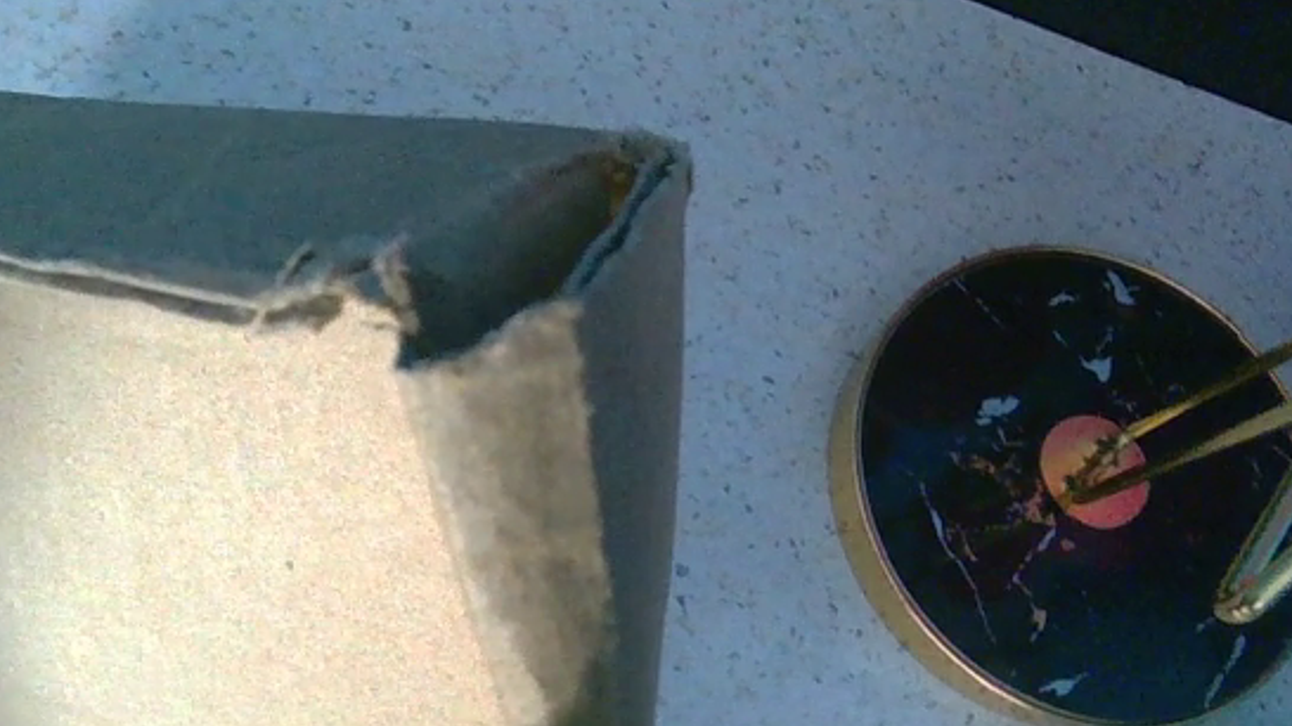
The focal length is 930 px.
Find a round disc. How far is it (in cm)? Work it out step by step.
Location: (1066, 616)
Edges: (1041, 249), (1096, 724)
Size in pixels = √((1096 - 1041)² + (724 - 249)²) = 478 px
Actual size ≈ 15.0 cm
Distance from the camera = focal length × actual size / size in pixels = 930 × 15.0 / 478 = 29.2 cm
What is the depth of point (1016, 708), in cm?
26.5
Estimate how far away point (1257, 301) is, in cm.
33.1
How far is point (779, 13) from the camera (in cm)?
34.6
